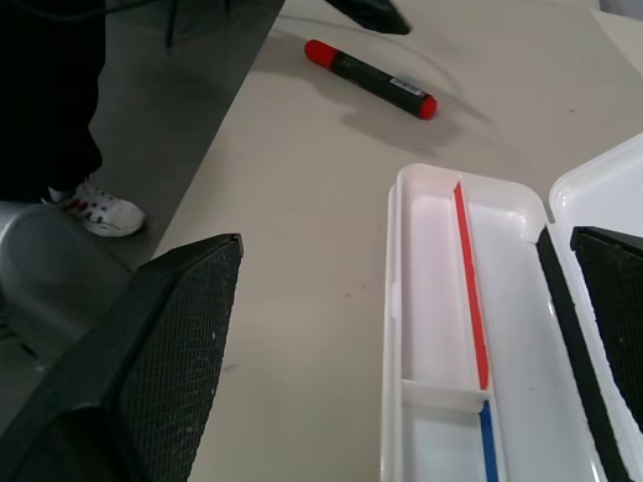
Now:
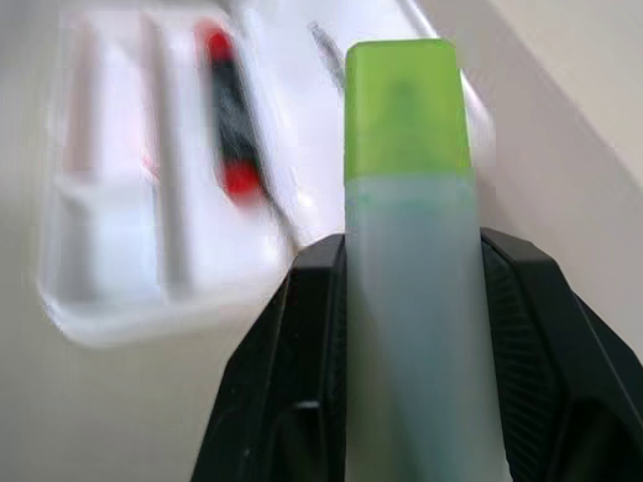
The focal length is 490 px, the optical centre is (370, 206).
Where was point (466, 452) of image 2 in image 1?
out of view
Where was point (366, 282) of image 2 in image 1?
out of view
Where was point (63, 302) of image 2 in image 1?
out of view
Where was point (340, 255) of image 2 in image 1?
on the gripper
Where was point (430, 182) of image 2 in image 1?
out of view
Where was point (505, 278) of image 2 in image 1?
on the gripper
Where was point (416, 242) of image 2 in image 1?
out of view
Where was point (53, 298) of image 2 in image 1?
out of view
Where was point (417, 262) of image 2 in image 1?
out of view
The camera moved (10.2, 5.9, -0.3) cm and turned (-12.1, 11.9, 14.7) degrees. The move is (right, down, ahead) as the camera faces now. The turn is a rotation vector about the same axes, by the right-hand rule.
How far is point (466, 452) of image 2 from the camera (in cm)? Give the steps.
Same point in image 1: out of view, so can't triangulate
Depth ≈ 7.3 cm
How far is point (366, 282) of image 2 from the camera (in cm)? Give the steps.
Same point in image 1: out of view, so can't triangulate
Depth ≈ 8.5 cm
